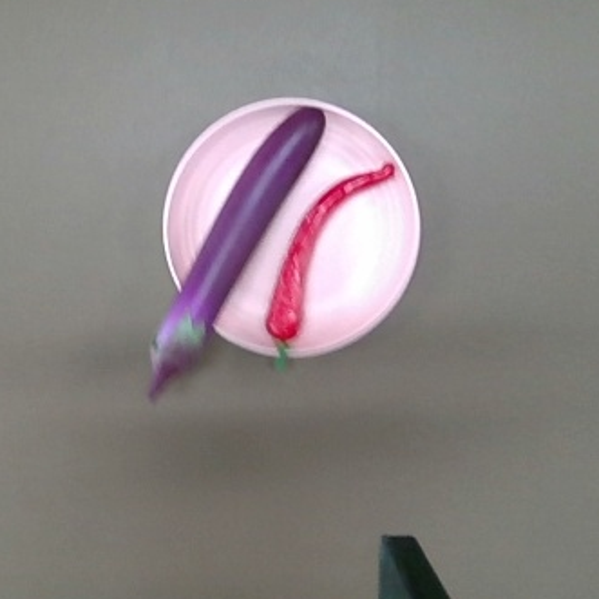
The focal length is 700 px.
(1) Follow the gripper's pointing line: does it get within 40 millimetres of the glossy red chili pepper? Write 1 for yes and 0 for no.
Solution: 0
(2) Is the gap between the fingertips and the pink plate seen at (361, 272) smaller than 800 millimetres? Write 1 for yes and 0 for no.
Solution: 1
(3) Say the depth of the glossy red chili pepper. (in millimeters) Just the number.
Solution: 543
